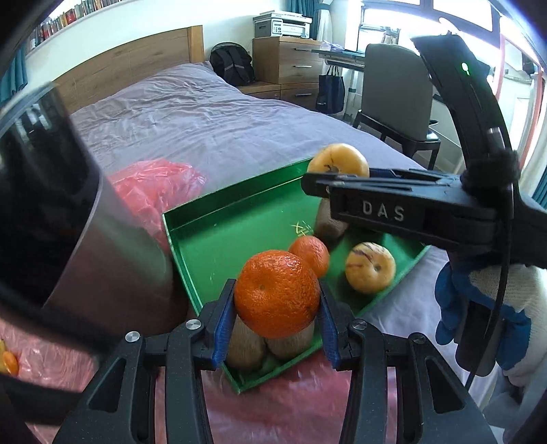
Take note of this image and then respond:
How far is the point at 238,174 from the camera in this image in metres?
0.330

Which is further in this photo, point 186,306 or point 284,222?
point 284,222

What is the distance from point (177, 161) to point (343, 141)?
1.158ft

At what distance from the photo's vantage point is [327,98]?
1.348 metres

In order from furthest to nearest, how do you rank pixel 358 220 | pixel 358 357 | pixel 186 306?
pixel 186 306, pixel 358 220, pixel 358 357

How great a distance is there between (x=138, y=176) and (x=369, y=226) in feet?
0.973

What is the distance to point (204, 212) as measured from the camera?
272 mm

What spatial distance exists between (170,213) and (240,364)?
194 mm

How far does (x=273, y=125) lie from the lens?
0.482m

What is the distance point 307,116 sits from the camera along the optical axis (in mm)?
553

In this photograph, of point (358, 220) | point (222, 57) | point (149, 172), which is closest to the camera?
point (358, 220)

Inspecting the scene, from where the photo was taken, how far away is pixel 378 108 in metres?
0.844

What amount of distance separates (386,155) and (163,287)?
1.559 ft

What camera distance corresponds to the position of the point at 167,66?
1.012 meters

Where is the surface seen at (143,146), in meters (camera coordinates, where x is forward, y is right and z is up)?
(0.431, -0.334, 0.216)

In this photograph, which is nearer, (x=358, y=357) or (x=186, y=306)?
(x=358, y=357)

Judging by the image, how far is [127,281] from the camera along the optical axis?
11.8 centimetres

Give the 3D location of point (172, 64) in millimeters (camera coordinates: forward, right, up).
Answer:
(1018, -732, 1202)

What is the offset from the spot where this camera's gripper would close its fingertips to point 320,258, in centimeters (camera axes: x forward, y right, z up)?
(6.4, 4.5, 0.8)

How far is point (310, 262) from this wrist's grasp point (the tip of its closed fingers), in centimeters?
7.2

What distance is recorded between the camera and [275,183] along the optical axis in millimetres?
310

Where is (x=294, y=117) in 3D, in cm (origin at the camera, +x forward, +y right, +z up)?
(54.1, 6.0, 32.7)

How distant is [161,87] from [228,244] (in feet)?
3.781

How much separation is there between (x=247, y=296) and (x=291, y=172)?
0.828ft

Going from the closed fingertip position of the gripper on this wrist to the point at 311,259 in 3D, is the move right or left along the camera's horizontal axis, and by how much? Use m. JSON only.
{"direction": "right", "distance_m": 0.035}

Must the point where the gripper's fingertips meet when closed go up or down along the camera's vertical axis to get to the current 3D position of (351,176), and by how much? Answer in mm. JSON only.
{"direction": "up", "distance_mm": 69}

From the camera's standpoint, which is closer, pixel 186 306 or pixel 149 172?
pixel 186 306
